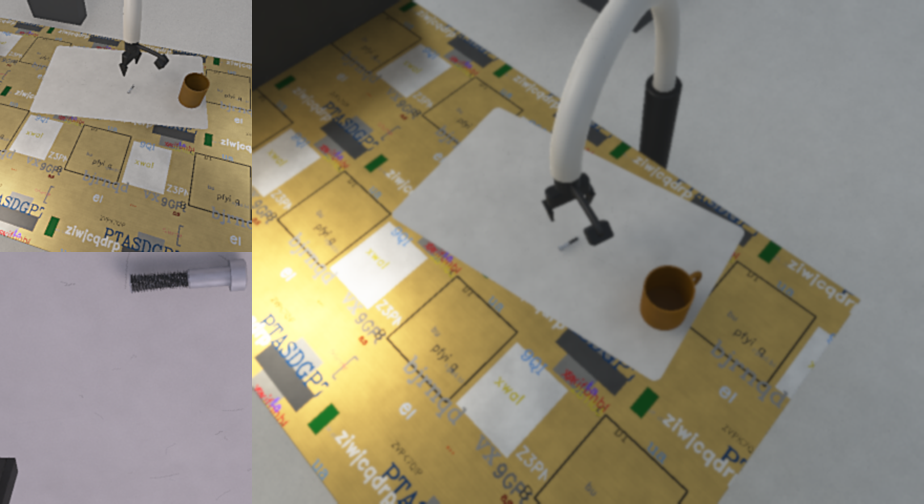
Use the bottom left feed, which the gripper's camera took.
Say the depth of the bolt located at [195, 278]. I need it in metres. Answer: 0.187 m.
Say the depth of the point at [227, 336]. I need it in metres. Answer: 0.215 m.
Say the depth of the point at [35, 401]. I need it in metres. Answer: 0.246 m.
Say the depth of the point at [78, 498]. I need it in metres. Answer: 0.297 m.
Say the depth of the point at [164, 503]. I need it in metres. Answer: 0.297 m.
